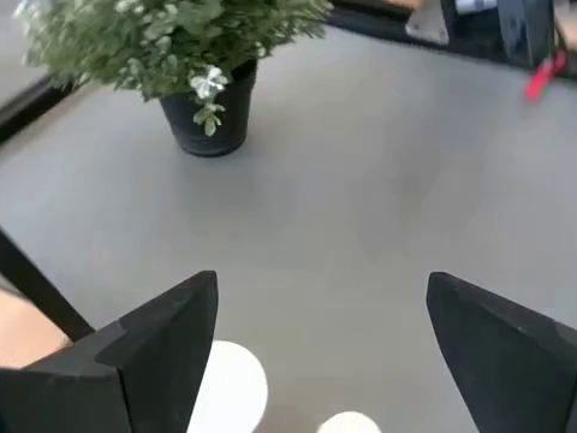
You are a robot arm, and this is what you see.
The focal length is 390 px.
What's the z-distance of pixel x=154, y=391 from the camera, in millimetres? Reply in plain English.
In camera coordinates, pixel x=154, y=391 has a depth of 68 millimetres.

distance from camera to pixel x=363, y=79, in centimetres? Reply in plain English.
From the lens, pixel x=363, y=79 is about 41.4 centimetres away.

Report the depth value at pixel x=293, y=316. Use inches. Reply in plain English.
From the lens, pixel x=293, y=316 is about 10.1 inches away.

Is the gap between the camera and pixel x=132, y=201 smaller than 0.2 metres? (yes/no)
No.

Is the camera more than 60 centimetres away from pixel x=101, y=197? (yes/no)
No.

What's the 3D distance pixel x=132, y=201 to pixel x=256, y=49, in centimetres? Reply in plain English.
The actual distance between pixel x=132, y=201 and pixel x=256, y=49 is close to 15.3 centimetres.

